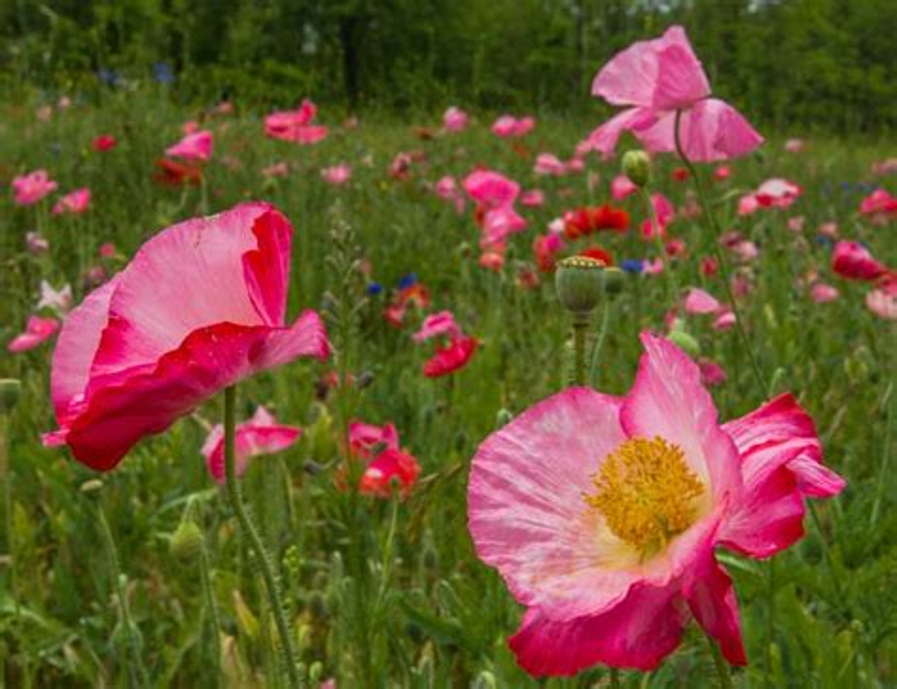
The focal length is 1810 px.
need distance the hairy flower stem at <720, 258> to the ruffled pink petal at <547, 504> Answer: About 23.5 centimetres apart.
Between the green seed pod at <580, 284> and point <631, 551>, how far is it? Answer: Close to 7.4 centimetres.
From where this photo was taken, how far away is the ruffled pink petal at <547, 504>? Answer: Maybe 42.0 centimetres.
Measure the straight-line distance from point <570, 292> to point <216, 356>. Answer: Close to 9.7 centimetres.
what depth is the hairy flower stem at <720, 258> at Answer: Close to 63.3 centimetres.
